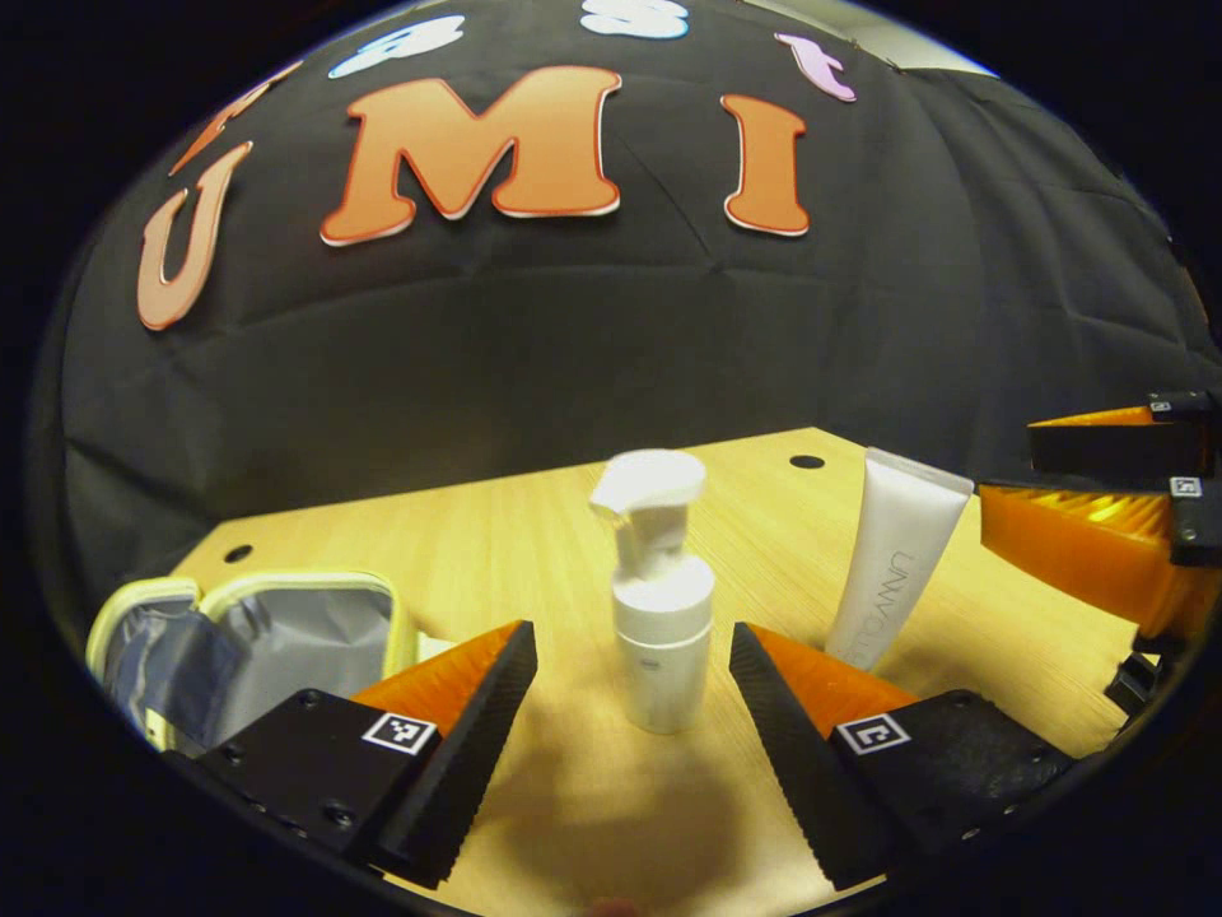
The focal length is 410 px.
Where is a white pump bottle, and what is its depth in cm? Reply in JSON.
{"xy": [660, 708], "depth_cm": 18.0}
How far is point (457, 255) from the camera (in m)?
0.400
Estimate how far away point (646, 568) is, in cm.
14.4
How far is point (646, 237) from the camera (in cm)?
46.6
